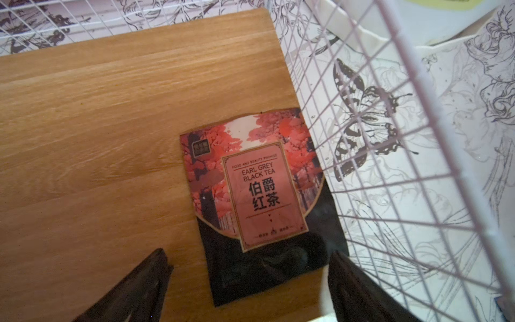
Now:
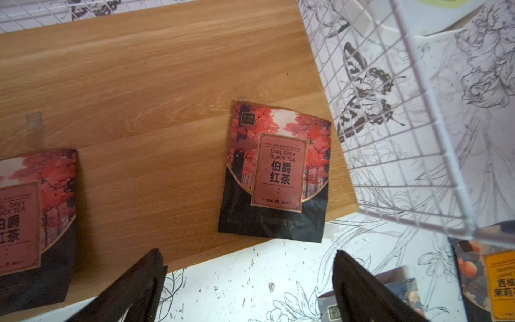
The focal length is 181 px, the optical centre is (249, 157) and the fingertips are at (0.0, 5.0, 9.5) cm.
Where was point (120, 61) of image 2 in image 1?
[51, 102]
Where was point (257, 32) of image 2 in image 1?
[225, 62]
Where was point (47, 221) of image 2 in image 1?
out of view
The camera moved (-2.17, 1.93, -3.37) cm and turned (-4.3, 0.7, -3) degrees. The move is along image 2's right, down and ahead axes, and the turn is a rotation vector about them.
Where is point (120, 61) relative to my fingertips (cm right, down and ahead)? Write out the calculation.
In image 1: (51, 102)
Lens distortion: small
With the camera's turn undone = (51, 102) rotated by (4.3, -0.7, 3) degrees = (44, 75)
Shift in x = 44 - 120 = -76 px
Pixels from centre = 44 - 249 = -205 px
Depth = (focal length * move right - pixels from centre * move ahead) / shift = (181 * (-2.17) - (-205) * (-3.37)) / (-76) = (-392.77 - 690.85) / (-76) = -1083.62 / (-76) = 14.3 cm
Right of the camera ~ -10.2 cm
Down from the camera ~ -7.2 cm
Offset = (right, down, depth) - fingertips = (-10.2, -7.2, 14.3) - (0.0, 5.0, 9.5) = (-10.2, -12.2, 4.8) cm
Would the fingertips close on that exact spot? no
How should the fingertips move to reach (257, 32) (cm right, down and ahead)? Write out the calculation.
In image 1: (225, 62)
Lens distortion: small
With the camera's turn undone = (225, 62) rotated by (4.3, -0.7, 3) degrees = (227, 43)
Shift in x = 227 - 257 = -30 px
Pixels from centre = 227 - 249 = -22 px
Depth = (focal length * move right - pixels from centre * move ahead) / shift = (181 * (-2.17) - (-22) * (-3.37)) / (-30) = (-392.77 - 74.14) / (-30) = -466.91 / (-30) = 15.6 cm
Right of the camera ~ 0.8 cm
Down from the camera ~ -10.2 cm
Offset = (right, down, depth) - fingertips = (0.8, -10.2, 15.6) - (0.0, 5.0, 9.5) = (0.8, -15.2, 6.1) cm
Would the fingertips close on that exact spot? no
